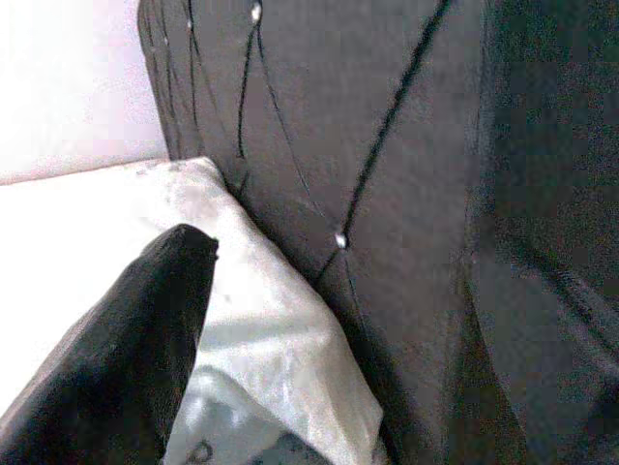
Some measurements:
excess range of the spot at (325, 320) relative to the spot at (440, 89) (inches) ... 3.3
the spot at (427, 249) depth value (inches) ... 8.5
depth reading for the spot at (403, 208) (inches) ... 8.9
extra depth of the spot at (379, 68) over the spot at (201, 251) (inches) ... 4.6
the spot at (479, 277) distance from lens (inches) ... 3.8
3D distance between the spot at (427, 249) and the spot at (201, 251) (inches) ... 6.0
